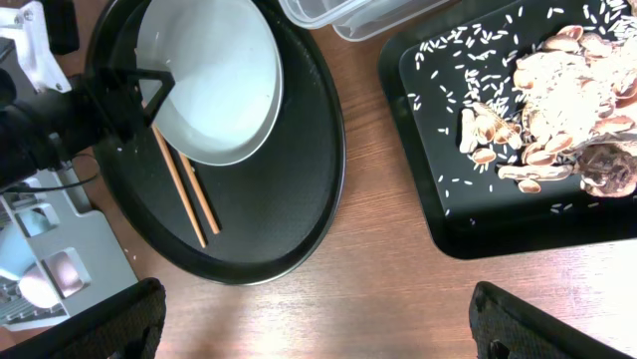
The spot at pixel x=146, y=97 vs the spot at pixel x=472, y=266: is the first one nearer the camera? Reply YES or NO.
NO.

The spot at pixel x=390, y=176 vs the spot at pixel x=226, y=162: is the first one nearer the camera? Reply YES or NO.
YES.

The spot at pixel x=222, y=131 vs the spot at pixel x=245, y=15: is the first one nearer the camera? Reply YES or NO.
NO.

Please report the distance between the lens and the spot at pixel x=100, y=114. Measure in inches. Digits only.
11.3

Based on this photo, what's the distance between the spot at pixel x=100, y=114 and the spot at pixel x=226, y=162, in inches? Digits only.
5.1

